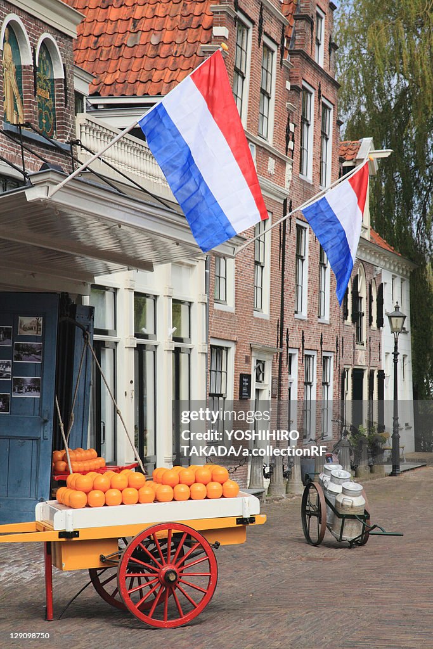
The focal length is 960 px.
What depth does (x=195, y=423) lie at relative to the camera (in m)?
17.6

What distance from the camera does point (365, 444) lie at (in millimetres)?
24984

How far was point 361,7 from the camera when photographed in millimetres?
30469

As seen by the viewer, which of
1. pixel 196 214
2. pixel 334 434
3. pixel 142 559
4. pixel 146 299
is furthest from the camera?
pixel 334 434

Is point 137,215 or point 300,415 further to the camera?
point 300,415

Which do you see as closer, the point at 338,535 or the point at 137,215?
the point at 137,215

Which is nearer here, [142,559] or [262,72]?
[142,559]

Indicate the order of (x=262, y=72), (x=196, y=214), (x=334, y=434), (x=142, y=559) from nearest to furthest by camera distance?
(x=142, y=559) < (x=196, y=214) < (x=262, y=72) < (x=334, y=434)

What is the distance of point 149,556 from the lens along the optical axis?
7.16 metres

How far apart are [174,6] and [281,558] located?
1174 centimetres

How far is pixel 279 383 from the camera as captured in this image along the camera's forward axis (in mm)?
21703

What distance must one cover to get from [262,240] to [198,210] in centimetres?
1177

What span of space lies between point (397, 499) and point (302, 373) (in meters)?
5.06

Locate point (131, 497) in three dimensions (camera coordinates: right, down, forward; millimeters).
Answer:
(-642, 1311, 7281)

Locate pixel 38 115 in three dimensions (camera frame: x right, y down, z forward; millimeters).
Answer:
(-2343, -2748, 12664)

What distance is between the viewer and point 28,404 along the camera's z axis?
1155 centimetres

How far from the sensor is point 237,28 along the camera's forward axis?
1867 centimetres

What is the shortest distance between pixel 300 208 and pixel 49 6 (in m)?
4.39

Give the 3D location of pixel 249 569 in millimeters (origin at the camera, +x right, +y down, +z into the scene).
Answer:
(351, 2611, 10258)

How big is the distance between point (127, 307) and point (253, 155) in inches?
224

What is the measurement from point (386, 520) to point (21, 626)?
9.13m

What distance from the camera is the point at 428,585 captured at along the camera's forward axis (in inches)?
357

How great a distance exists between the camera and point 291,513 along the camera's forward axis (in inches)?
609
